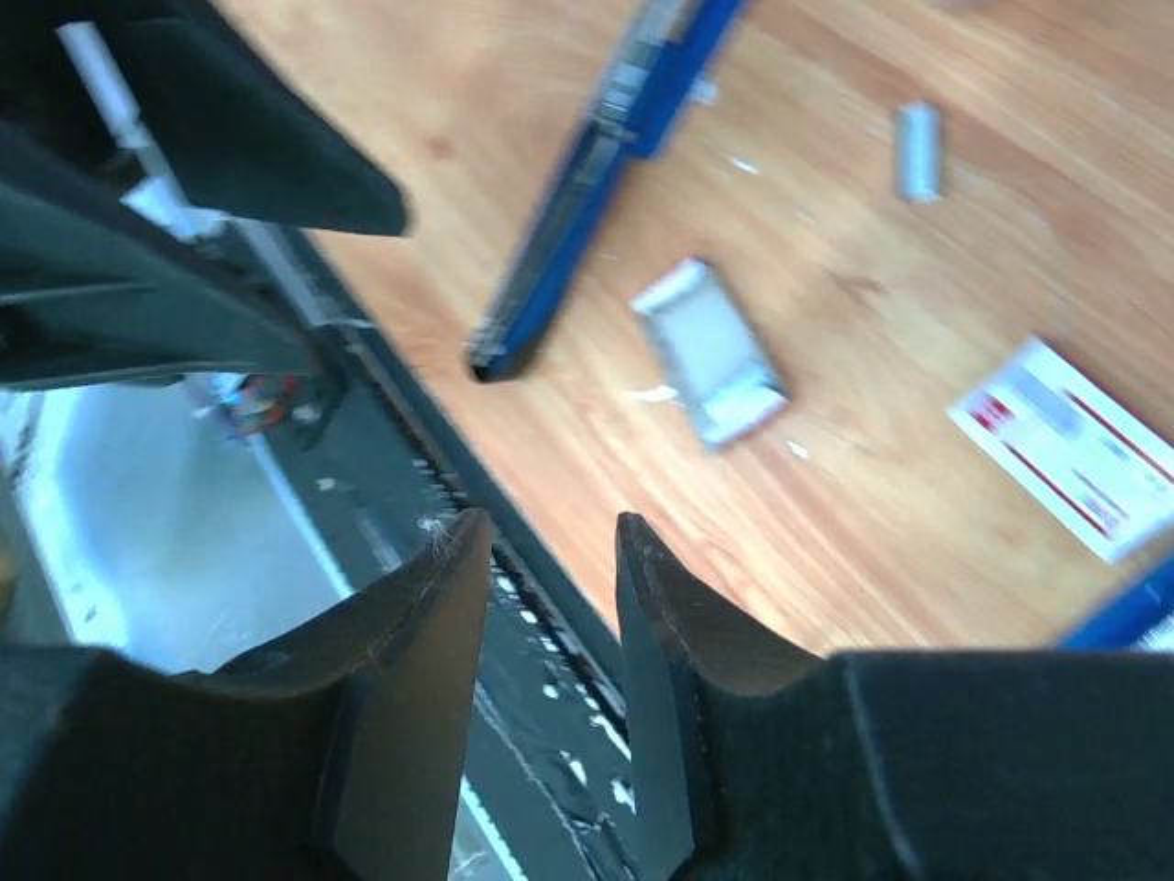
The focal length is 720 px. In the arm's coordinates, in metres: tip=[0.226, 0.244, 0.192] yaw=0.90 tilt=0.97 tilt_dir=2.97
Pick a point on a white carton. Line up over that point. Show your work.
White carton: at (1097, 468)
Going straight down, the gripper lands at: (817, 464)
Gap right in the picture ≈ 0.097 m
Gap up in the picture ≈ 0.005 m
Picture right, in the arm's axes = (cos(yaw), sin(yaw)) = (cos(0.90), sin(0.90)) = (0.622, 0.783)
Picture up, in the arm's axes = (-sin(yaw), cos(yaw)) = (-0.783, 0.622)
Move = gap right × picture right + gap up × picture up = 0.097 × (0.622, 0.783) + 0.005 × (-0.783, 0.622) = (0.056, 0.079) m
Goal = tip + move = (0.226, 0.244) + (0.056, 0.079) = (0.282, 0.323) m
Length of the move = √(0.056² + 0.079²) = 0.097 m
Lined up before the move (within 0.02 m)? 0.097 ≥ 0.02, so no
